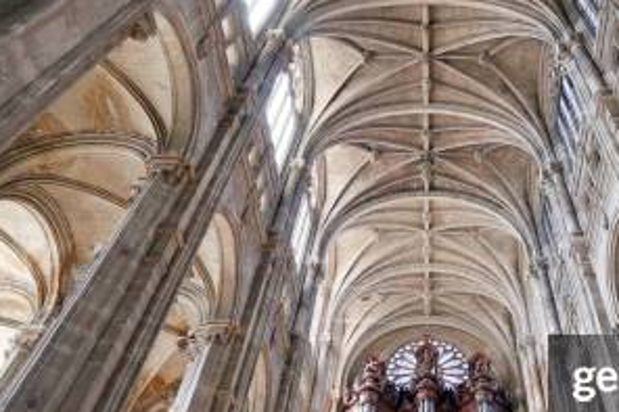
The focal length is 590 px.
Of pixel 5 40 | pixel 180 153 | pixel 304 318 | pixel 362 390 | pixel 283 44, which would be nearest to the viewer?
pixel 5 40

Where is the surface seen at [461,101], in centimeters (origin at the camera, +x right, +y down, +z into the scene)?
(468, -319, 1776)

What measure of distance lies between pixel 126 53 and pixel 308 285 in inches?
360

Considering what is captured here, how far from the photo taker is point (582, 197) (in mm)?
13192

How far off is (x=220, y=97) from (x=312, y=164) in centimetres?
602

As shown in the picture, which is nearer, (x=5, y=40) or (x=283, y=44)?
(x=5, y=40)

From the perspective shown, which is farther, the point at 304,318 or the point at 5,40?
the point at 304,318

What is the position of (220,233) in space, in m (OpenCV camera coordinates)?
(-1.63, 0.57, 12.20)

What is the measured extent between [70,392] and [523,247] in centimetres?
1569

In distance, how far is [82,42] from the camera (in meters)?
6.80

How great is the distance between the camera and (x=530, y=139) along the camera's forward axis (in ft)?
53.7

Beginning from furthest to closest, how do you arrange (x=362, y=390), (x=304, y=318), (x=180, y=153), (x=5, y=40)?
1. (x=362, y=390)
2. (x=304, y=318)
3. (x=180, y=153)
4. (x=5, y=40)

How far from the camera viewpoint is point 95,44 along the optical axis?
22.8ft

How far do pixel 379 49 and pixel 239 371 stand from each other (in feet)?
33.9

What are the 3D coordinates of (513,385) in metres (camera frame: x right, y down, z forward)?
(8.01, 7.09, 21.69)

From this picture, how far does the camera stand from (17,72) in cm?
594

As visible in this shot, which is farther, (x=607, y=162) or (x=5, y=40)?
(x=607, y=162)

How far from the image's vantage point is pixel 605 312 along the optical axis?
10.9 meters

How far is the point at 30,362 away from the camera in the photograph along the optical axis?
21.6 ft

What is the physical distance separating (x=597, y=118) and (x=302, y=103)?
836 centimetres

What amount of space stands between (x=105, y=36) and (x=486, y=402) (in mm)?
17371

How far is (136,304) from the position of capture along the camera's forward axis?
25.0ft

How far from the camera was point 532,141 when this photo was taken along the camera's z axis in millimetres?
16289
